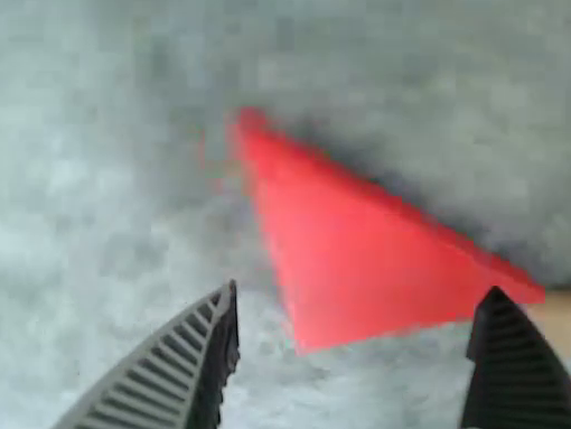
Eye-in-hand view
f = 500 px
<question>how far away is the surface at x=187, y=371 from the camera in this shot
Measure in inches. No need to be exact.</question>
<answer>about 4 in</answer>
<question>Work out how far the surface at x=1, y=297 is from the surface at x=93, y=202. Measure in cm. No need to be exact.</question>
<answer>about 4 cm</answer>
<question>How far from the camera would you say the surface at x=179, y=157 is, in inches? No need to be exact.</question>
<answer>about 4 in</answer>
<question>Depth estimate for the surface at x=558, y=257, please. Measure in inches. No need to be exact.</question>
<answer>about 5 in</answer>
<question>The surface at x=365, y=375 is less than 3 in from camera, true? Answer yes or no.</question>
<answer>no</answer>
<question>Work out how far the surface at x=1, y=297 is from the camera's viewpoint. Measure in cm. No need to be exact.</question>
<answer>about 13 cm</answer>
